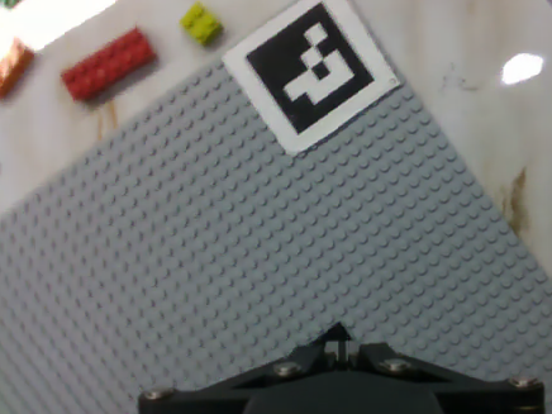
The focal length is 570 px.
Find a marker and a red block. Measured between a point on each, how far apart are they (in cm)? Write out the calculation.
Marker: pixel (310, 65), depth ≈ 30.3 cm
Red block: pixel (108, 65), depth ≈ 30.2 cm
Gap across the image ≈ 10.6 cm
Depth gap = 30.3 - 30.2 = 0.1 cm
Distance = sqrt(gap across the image^2 + depth gap^2) = sqrt(10.6^2 + 0.1^2) = 10.6 cm
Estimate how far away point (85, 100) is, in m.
0.30
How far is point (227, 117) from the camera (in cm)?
30.5
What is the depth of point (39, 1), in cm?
30.4
